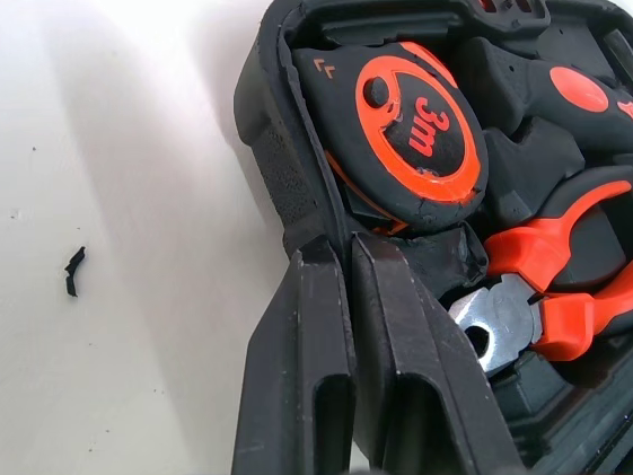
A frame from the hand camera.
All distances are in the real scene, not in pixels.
**distance point 210,304 and point 466,296
No need to be exact. Tell me briefly.**
Around 3 inches.

**Is there a tape measure in view? Answer yes or no.**
yes

**What is the direct line distance between point 459,3 and point 120,266? No need to be exact. Tell me briefly.**
I get 5 inches.

